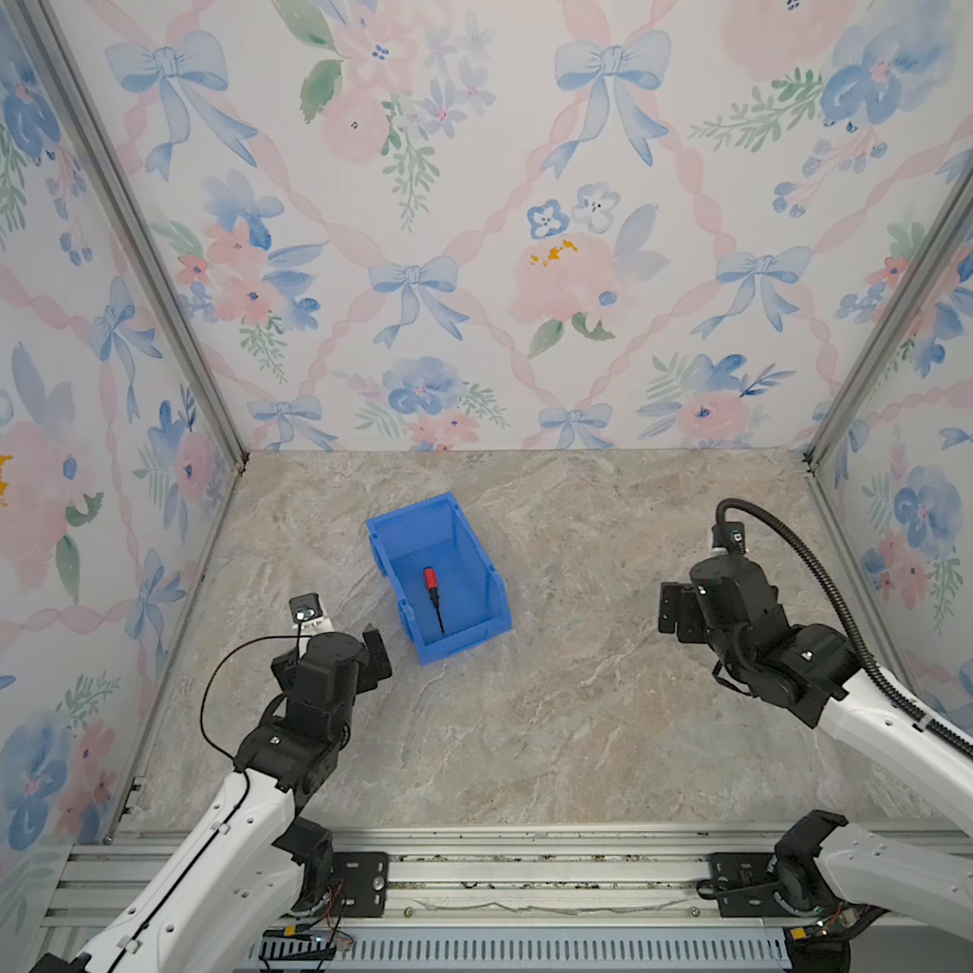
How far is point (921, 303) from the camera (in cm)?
95.8
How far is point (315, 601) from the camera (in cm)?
72.5
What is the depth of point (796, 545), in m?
0.527
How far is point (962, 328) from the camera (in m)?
0.882
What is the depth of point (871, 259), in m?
0.945
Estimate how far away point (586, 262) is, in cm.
95.4
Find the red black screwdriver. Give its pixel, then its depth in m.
(431, 579), 1.023 m
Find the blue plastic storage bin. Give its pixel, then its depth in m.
(435, 532), 1.051 m
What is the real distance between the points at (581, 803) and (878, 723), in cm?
44.0
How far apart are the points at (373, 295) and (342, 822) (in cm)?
79.6
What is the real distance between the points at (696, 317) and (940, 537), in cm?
51.2
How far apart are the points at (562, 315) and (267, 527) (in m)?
0.649
